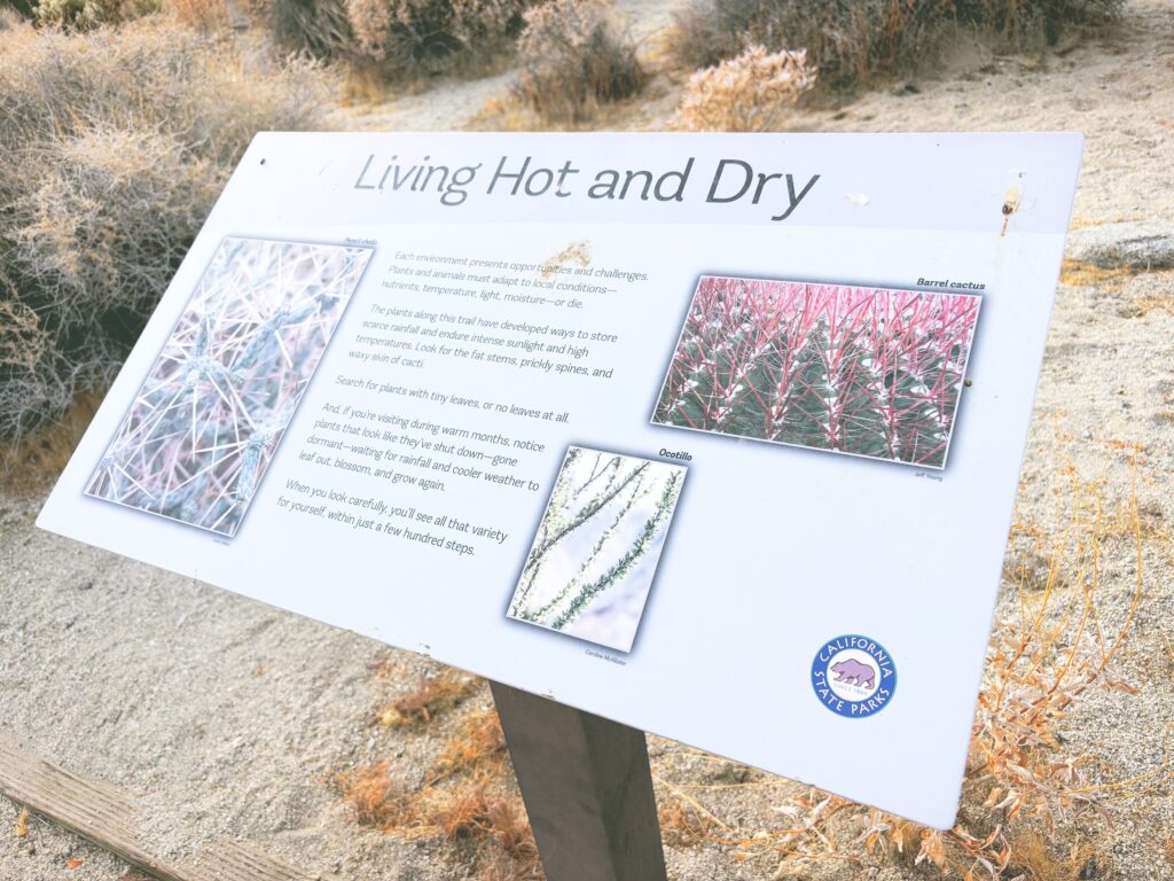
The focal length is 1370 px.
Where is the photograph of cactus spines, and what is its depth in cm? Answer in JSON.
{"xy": [823, 365], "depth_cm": 129.0}
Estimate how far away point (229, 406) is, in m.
1.629
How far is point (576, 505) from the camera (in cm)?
132.5
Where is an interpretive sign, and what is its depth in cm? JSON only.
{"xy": [617, 423], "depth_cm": 134.3}
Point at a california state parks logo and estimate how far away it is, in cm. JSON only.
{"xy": [853, 676], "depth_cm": 116.2}
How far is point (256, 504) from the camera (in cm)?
153.2
